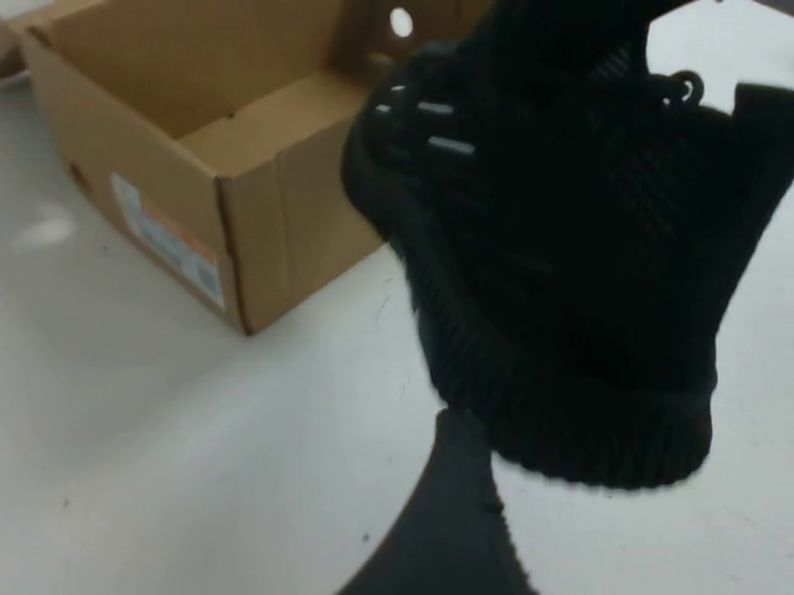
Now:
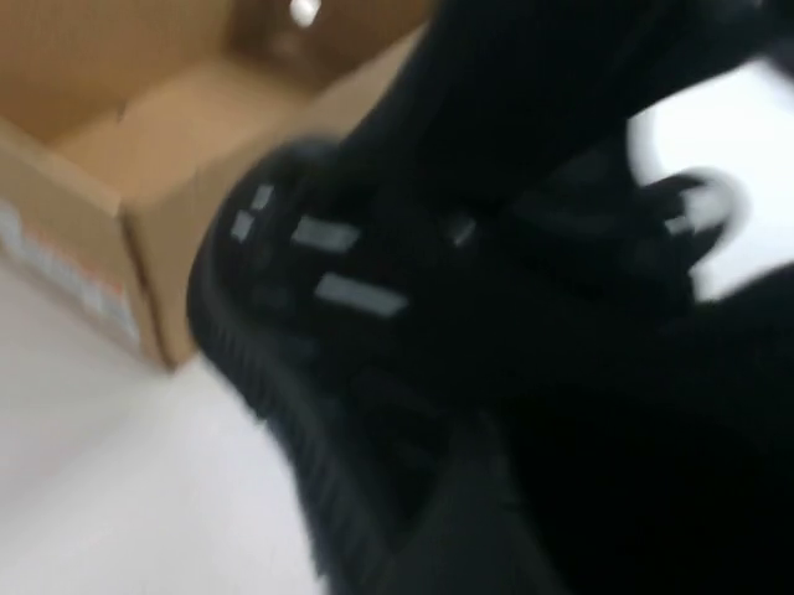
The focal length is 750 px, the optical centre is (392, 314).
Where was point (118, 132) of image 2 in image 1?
[227, 135]
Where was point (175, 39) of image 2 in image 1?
[281, 57]
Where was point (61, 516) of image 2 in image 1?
[151, 436]
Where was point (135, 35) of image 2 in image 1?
[247, 53]
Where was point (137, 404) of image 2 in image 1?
[220, 354]
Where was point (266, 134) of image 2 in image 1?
[337, 128]
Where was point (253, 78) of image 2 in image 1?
[346, 92]
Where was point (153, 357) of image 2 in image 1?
[235, 323]
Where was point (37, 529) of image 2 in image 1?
[131, 445]
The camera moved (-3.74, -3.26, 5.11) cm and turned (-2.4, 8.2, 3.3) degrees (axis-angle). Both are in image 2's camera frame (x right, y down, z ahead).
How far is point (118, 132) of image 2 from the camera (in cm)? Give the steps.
In image 1: (227, 135)
Lens distortion: small
Corrected for the turn = (227, 135) rotated by (2.4, -8.2, -3.3) degrees = (96, 106)
Parallax in y = 106 - 132 = -26 px
Pixels from centre = 106 - 314 = -208 px
Depth = (focal length * move down - pixels from centre * move ahead) / parallax = (750 * (-3.26) - (-208) * 5.11) / (-26) = (-2445 - (-1062.88)) / (-26) = -1382.12 / (-26) = 53.2 cm
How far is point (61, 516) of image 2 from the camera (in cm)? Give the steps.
In image 1: (151, 436)
Lens distortion: small
Corrected for the turn = (151, 436) rotated by (2.4, -8.2, -3.3) degrees = (35, 428)
Parallax in y = 428 - 516 = -88 px
Pixels from centre = 428 - 314 = 114 px
Depth = (focal length * move down - pixels from centre * move ahead) / parallax = (750 * (-3.26) - 114 * 5.11) / (-88) = (-2445 - 582.54) / (-88) = -3027.54 / (-88) = 34.4 cm
